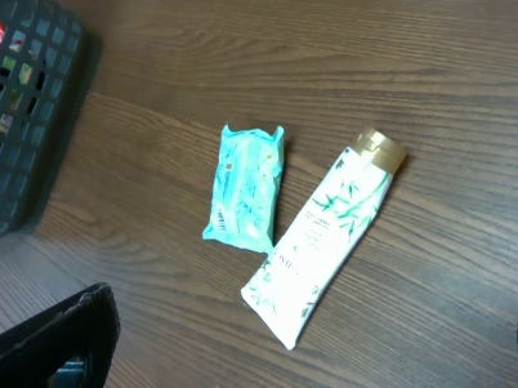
Would pushing the teal packet at (249,169) away from the gold cap at (378,148) send it rightward in this image?
=> no
Would denying that the gold cap at (378,148) is to the left of the teal packet at (249,169) be a mistake?
=> no
